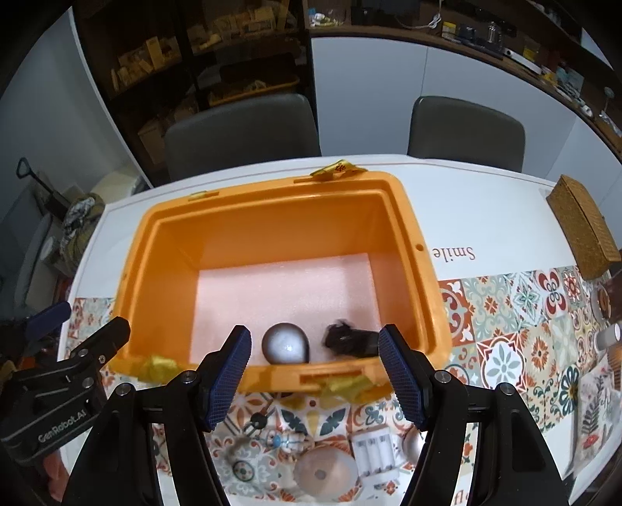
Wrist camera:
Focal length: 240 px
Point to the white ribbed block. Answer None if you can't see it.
(375,452)
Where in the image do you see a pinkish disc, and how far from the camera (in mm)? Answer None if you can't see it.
(325,471), 190 mm
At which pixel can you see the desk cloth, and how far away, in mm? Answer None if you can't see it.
(453,253), 344 mm
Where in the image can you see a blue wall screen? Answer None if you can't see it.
None
